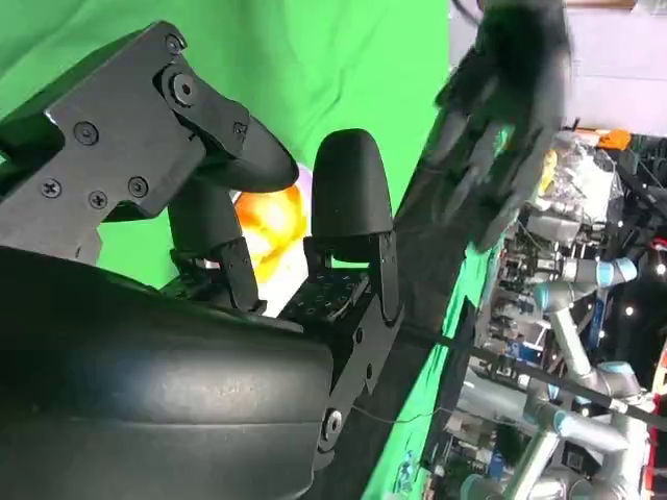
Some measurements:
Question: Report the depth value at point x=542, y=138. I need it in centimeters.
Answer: Approximately 23.8cm.

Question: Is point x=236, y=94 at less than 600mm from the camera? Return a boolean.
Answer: true

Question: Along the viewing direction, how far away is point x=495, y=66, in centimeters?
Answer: It's 24.0cm away.

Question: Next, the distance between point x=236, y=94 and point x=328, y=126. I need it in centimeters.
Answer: Close to 14.9cm.

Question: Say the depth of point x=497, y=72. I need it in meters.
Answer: I'd estimate 0.240m.

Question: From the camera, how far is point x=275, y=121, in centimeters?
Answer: It's about 38.1cm away.

